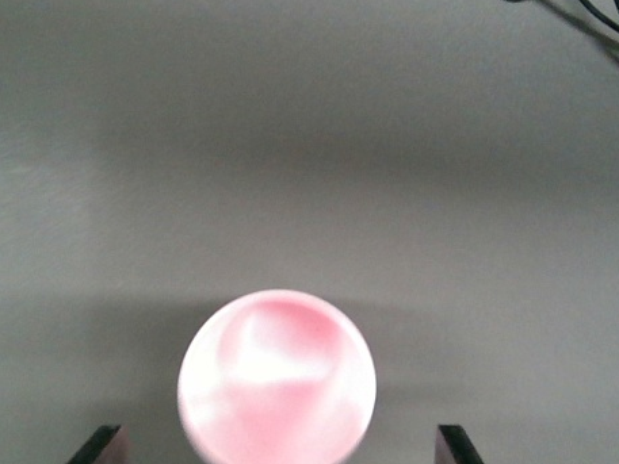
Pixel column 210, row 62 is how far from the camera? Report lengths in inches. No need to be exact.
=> 11
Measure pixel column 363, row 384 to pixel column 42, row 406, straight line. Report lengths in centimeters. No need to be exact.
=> 18
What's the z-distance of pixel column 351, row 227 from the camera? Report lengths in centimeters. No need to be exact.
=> 28
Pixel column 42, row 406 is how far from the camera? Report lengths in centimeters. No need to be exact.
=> 28
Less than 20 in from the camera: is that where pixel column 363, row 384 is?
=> Yes
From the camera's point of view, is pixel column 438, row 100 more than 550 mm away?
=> No
